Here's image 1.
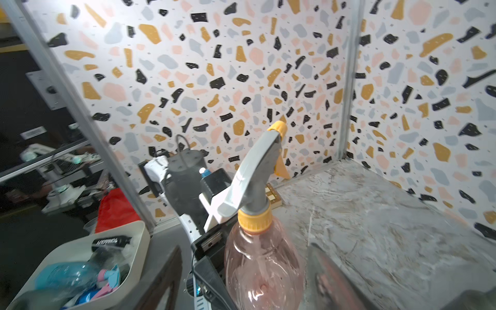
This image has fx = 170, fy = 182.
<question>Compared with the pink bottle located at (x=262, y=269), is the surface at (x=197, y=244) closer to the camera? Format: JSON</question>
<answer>{"answer": false}</answer>
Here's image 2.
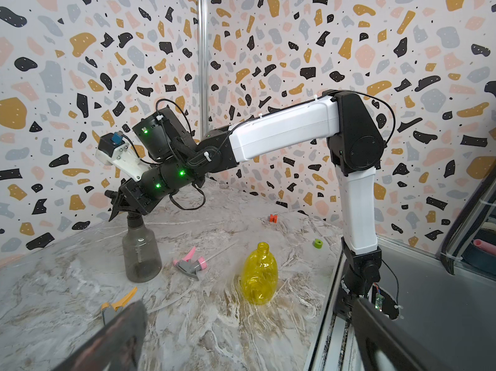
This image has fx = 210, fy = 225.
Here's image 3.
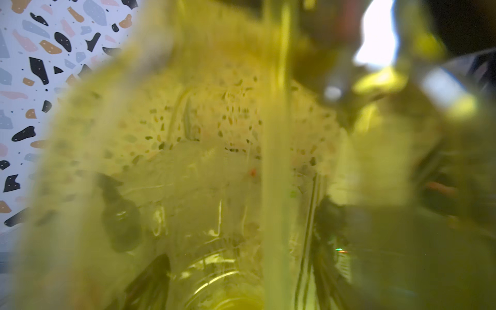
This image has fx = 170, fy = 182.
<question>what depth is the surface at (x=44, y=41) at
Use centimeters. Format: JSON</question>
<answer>{"answer_cm": 43.4}</answer>
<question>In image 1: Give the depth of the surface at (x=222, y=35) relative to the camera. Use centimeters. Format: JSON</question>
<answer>{"answer_cm": 59.5}</answer>
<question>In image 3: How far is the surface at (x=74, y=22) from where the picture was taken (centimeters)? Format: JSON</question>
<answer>{"answer_cm": 46.8}</answer>
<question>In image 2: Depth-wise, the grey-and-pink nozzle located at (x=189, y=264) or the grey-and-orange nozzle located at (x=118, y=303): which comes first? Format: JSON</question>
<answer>{"answer": "grey-and-orange nozzle"}</answer>
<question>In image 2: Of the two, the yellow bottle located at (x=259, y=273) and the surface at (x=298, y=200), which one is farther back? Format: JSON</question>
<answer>{"answer": "surface at (x=298, y=200)"}</answer>
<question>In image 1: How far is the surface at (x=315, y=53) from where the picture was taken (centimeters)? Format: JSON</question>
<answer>{"answer_cm": 71.0}</answer>
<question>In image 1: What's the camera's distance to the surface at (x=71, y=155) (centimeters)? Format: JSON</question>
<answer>{"answer_cm": 64.3}</answer>
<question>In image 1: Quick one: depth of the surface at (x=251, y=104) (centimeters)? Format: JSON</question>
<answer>{"answer_cm": 72.0}</answer>
